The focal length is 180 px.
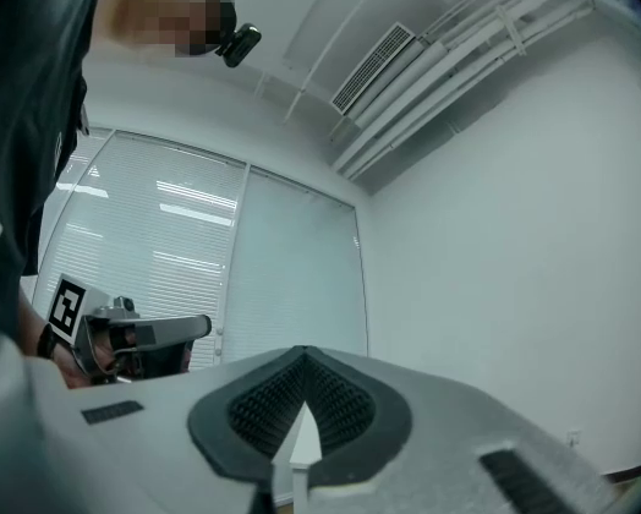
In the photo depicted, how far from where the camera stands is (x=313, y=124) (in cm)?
219.1

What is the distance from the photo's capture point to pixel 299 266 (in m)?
1.301

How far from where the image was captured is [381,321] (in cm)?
154.8

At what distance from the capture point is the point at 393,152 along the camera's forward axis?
209.7cm

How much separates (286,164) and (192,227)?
1069 mm

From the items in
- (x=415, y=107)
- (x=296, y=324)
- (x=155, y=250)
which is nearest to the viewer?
(x=155, y=250)

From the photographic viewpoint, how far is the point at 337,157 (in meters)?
2.200

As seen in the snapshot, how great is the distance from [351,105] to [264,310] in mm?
1884

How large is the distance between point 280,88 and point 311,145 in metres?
0.874

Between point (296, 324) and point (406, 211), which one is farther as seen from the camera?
point (406, 211)

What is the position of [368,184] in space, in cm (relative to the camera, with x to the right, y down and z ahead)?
(65.3, -96.8, 235.7)

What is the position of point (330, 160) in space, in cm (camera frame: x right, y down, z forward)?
(13.9, -115.3, 208.0)

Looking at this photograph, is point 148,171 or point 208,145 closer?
point 148,171

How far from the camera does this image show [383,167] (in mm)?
2203

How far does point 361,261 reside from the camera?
5.548 feet

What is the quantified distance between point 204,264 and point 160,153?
957 millimetres

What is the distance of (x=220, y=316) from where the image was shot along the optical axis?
88.3 centimetres

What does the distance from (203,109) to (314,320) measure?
2187 mm

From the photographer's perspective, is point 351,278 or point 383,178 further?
point 383,178

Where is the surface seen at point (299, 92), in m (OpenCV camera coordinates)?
(-0.172, -1.593, 1.430)

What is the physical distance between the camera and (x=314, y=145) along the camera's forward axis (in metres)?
2.043

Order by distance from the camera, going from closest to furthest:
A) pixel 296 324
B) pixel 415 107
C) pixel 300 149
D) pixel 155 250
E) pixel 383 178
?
pixel 155 250 < pixel 296 324 < pixel 415 107 < pixel 300 149 < pixel 383 178

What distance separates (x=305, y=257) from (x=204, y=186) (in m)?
0.889
